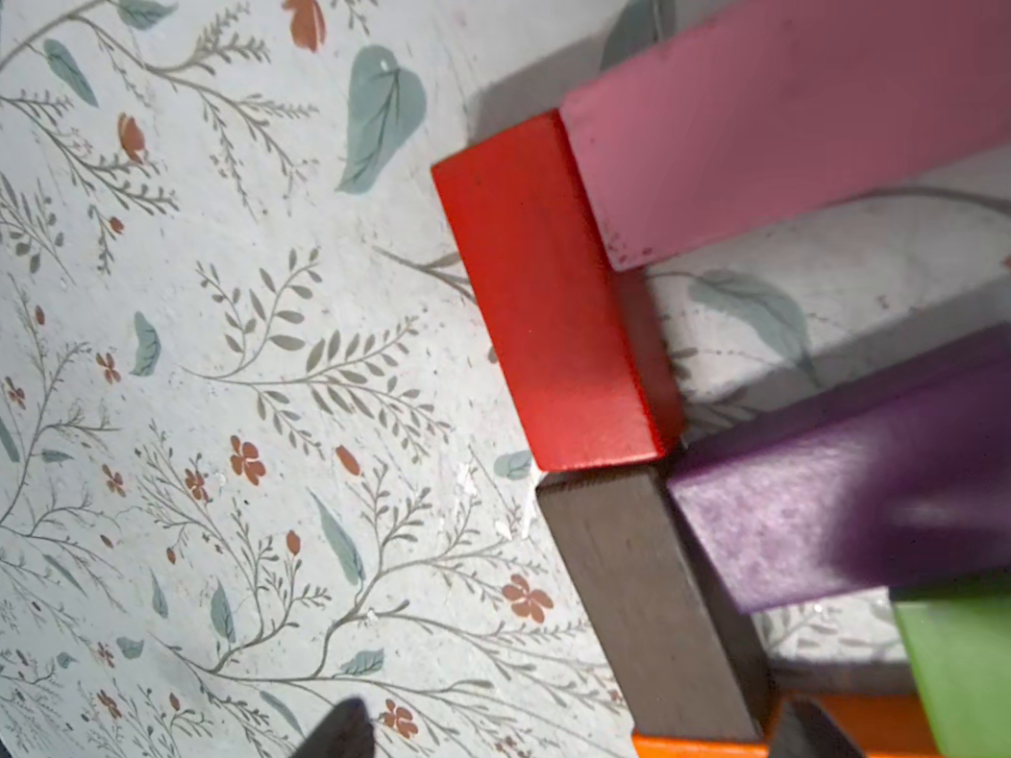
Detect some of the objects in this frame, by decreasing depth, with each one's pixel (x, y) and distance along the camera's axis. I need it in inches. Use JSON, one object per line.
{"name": "brown block", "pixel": [684, 663], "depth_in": 5.3}
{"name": "red block", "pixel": [580, 349], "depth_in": 4.7}

